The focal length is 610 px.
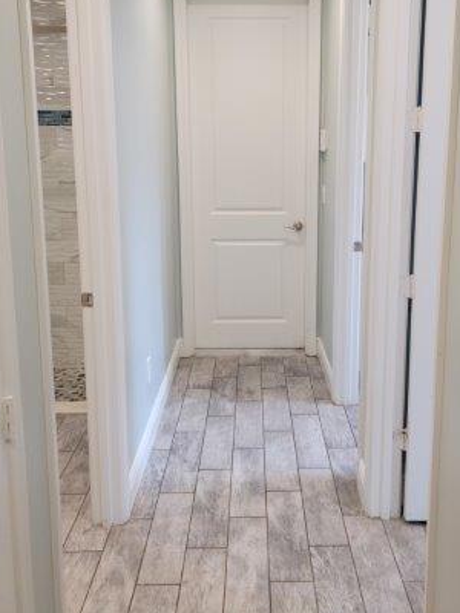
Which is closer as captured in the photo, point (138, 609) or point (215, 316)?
point (138, 609)

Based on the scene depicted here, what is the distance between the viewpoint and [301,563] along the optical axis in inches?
87.1

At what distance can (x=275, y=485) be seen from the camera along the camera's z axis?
2.68m

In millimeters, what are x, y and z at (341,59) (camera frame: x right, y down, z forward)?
(550, -1227, 2916)

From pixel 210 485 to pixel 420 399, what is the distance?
1.00m

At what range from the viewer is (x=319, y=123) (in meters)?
3.74

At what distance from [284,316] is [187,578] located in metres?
2.25

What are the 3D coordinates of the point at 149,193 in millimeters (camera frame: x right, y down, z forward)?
(-392, -554, 2993)

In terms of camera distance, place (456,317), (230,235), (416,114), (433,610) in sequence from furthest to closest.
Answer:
1. (230,235)
2. (416,114)
3. (433,610)
4. (456,317)

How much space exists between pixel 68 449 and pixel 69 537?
712 millimetres

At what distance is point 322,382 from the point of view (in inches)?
146

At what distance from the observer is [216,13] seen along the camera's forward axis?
366 cm

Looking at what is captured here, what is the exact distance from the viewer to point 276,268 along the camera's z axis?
4.08 metres

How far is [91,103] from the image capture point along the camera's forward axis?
202cm

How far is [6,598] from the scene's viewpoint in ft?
4.40

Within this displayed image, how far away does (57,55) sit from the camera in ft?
11.0

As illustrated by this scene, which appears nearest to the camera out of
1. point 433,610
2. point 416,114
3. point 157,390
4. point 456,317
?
point 456,317

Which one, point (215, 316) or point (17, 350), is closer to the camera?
point (17, 350)

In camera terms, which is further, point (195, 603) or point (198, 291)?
point (198, 291)

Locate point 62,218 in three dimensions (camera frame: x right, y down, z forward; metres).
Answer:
(-0.96, -0.51, 3.56)

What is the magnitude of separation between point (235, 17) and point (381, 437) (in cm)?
272

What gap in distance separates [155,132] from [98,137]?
3.76 feet

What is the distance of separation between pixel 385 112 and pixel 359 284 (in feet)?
4.14
